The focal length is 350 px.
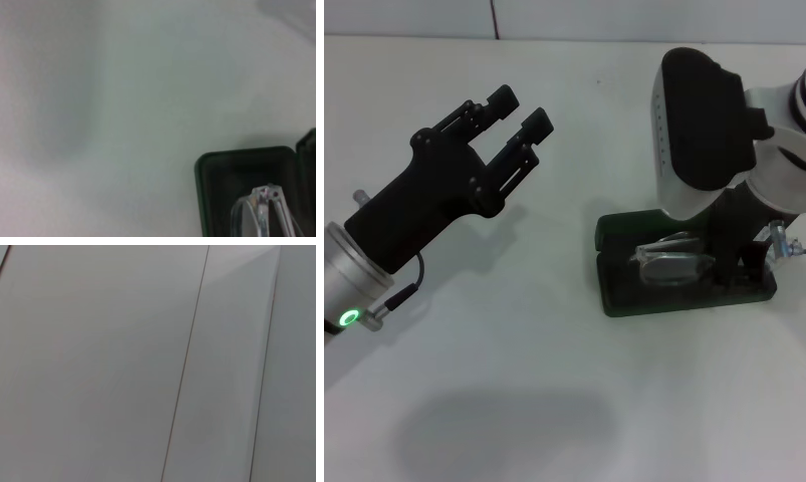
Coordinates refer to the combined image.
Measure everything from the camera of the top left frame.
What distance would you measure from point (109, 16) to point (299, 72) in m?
0.149

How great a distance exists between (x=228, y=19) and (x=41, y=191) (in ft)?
0.607

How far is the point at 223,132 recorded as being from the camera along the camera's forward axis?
0.829 ft

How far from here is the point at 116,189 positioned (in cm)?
23.7

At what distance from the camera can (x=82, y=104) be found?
24.8 centimetres

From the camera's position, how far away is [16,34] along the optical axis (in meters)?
0.255

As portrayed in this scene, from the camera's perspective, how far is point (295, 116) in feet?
0.855

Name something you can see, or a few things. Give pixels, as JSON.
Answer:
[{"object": "clear glasses", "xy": [262, 221]}, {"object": "green glasses case", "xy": [210, 171]}]

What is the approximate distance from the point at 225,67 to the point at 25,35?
146 mm

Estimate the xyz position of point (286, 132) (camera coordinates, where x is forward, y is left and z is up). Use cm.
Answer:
(25.7, -9.3, -1.0)

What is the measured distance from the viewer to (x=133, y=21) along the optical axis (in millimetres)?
266

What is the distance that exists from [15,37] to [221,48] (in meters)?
0.149

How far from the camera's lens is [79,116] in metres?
0.245

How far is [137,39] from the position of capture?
263 mm

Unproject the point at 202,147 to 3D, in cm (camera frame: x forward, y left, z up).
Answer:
(24.8, -3.1, -2.0)
